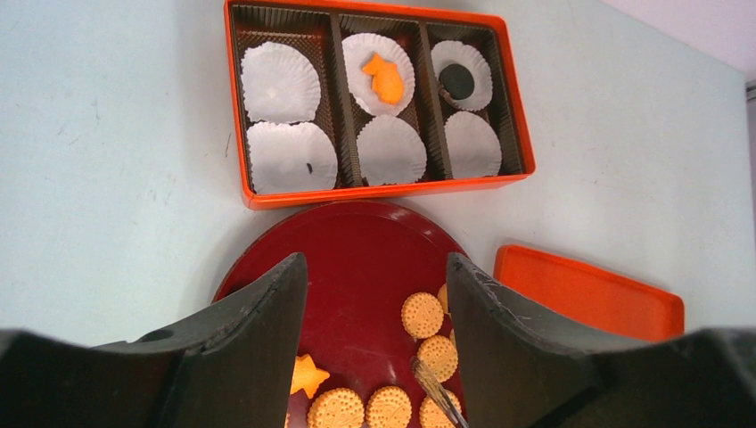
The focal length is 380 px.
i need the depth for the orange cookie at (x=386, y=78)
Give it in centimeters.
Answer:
I'd say 43.8 centimeters.
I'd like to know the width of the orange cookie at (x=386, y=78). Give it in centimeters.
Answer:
Maybe 3.7 centimeters.
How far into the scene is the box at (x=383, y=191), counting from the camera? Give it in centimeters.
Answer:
The camera is 37.9 centimeters from the box at (x=383, y=191).
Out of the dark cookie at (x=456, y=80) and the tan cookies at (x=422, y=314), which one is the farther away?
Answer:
The dark cookie.
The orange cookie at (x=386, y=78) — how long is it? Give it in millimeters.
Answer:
64 millimeters, roughly.
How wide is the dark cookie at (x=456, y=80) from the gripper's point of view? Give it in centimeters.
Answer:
Around 4.5 centimeters, I'd say.
